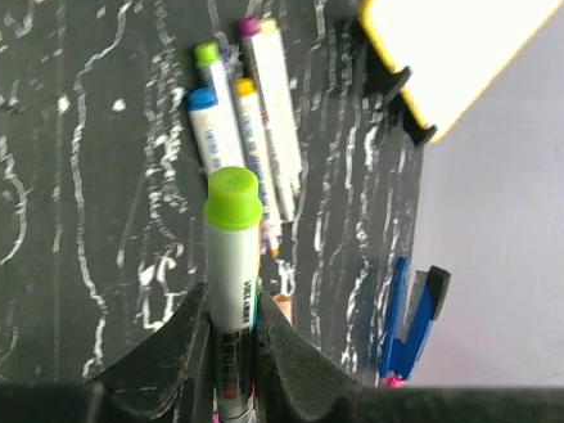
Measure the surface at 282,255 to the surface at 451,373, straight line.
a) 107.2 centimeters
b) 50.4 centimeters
b
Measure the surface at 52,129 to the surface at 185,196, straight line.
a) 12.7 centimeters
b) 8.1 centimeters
b
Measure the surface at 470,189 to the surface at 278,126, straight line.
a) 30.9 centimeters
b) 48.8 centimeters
b
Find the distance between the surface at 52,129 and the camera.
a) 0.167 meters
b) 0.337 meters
a
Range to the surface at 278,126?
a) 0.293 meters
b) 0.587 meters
a
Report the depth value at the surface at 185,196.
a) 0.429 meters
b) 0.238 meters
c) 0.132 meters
b
